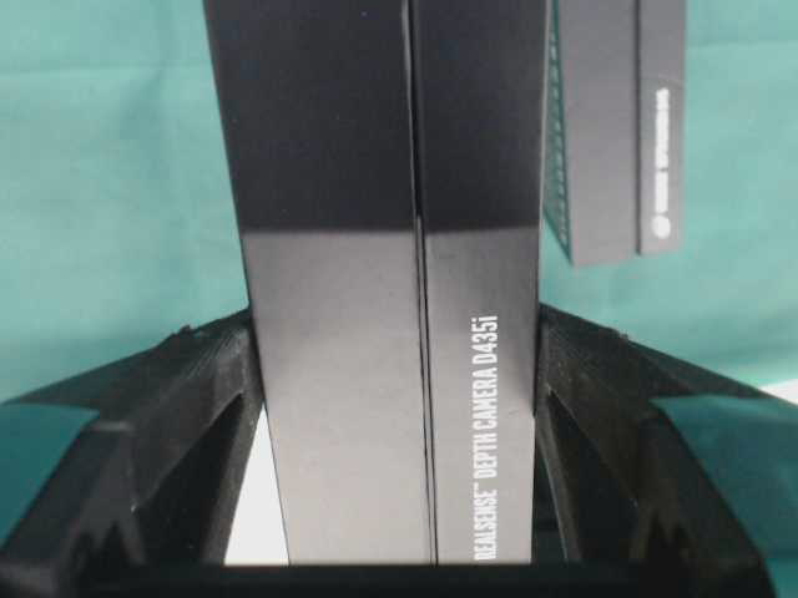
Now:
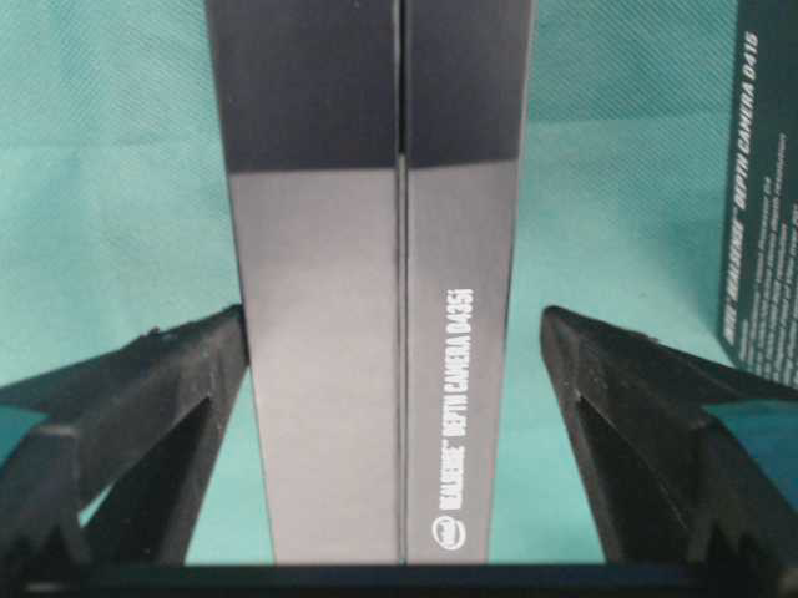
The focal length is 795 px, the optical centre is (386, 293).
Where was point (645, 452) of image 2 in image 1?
on the gripper
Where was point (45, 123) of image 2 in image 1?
[142, 55]
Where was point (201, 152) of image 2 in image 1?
hidden
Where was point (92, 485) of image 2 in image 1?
on the gripper
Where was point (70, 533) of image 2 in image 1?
on the gripper
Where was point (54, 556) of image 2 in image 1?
on the gripper
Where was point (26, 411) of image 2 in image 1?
on the gripper
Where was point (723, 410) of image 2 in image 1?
on the gripper
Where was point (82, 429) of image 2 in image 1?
on the gripper
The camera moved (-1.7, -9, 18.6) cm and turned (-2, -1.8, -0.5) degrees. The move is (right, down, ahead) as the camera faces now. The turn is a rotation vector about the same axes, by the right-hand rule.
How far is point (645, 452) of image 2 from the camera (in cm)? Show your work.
In image 1: it moves with the camera, so can't triangulate
Depth by eye ~ 11.1 cm
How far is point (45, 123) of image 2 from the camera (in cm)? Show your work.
In image 1: (142, 55)
Lens distortion: small
With the camera's turn undone = (142, 55) rotated by (2, 1.8, 0.5) degrees = (169, 25)
Shift in x = 169 - 45 = 124 px
Pixels from centre = 169 - 386 = -217 px
Depth = (focal length * move right - pixels from centre * move ahead) / shift = (795 * (-1.7) - (-217) * 18.6) / 124 = (-1351.5 - (-4036.2)) / 124 = 2684.7 / 124 = 21.7 cm
